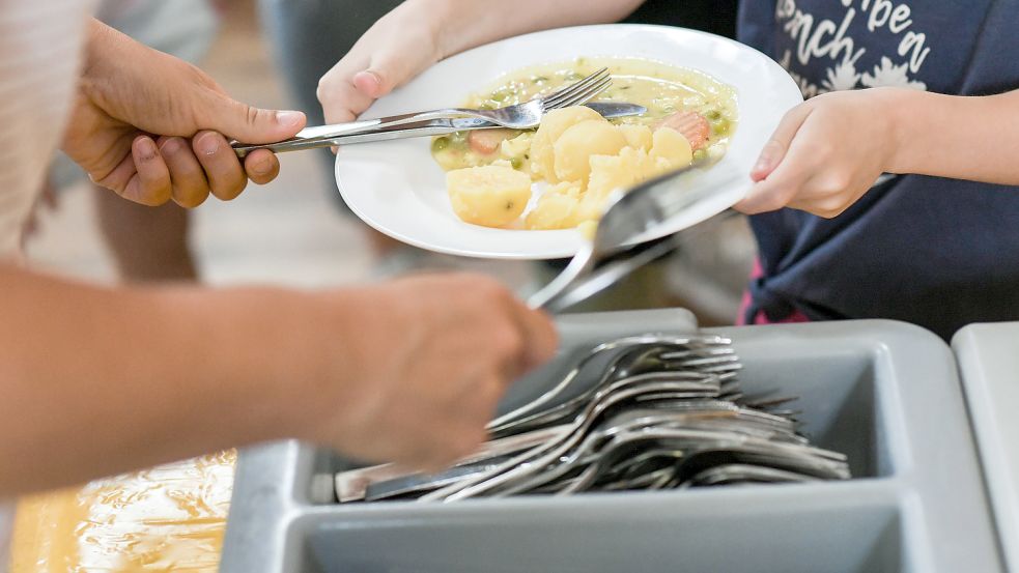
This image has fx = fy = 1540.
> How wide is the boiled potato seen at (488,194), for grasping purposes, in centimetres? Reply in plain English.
A grasp on the boiled potato seen at (488,194) requires a jaw opening of about 3.9cm.
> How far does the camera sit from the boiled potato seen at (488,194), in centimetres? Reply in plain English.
The z-distance from the camera to the boiled potato seen at (488,194) is 71.5cm.
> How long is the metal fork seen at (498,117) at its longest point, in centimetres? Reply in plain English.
The length of the metal fork seen at (498,117) is about 19.3cm.
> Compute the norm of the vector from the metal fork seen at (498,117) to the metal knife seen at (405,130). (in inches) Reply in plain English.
A straight line from the metal fork seen at (498,117) to the metal knife seen at (405,130) would be 1.9in long.
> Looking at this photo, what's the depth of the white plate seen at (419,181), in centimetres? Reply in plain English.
The white plate seen at (419,181) appears at a camera distance of 75.8cm.
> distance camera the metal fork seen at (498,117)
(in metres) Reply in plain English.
The metal fork seen at (498,117) lies at roughly 0.776m from the camera.
